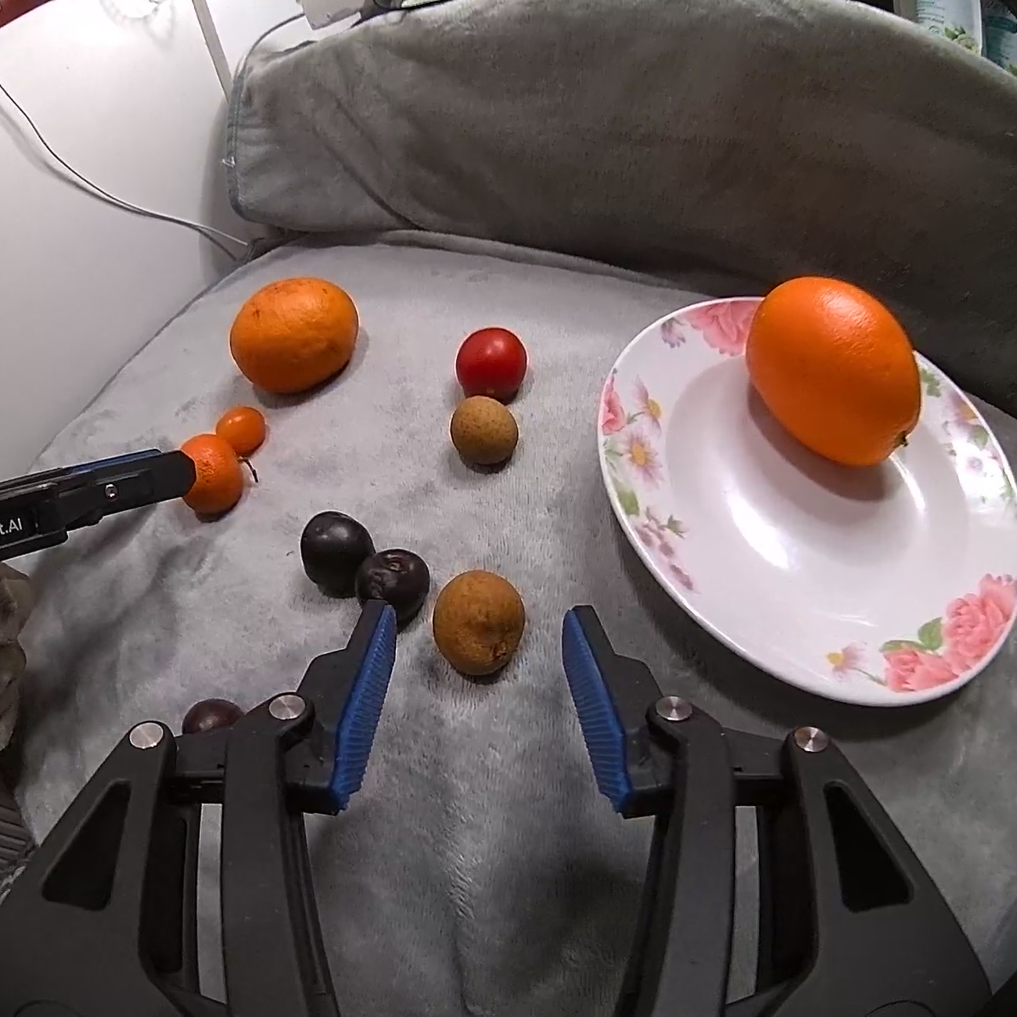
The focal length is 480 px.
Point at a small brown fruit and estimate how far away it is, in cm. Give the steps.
Location: (477, 619)
Edge pixels: (454, 668), (500, 577)
Span in pixels = sqrt((500 - 454)^2 + (668 - 577)^2) = 102 px
Real span: about 3.0 cm
Distance from the camera = focal length * real span / span in pixels = 480 * 3.0 / 102 = 14.1 cm
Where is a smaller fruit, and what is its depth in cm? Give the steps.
Location: (481, 429)
Edge pixels: (484, 396), (484, 465)
Span in pixels = 465 - 396 = 69 px
Real span: about 2.6 cm
Distance from the camera = focal length * real span / span in pixels = 480 * 2.6 / 69 = 18.1 cm
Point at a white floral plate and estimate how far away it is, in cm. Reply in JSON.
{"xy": [877, 587], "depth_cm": 11.8}
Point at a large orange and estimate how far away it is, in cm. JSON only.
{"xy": [295, 333], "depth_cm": 21.8}
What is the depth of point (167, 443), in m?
0.241
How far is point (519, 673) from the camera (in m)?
0.136
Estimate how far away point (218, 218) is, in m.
0.375
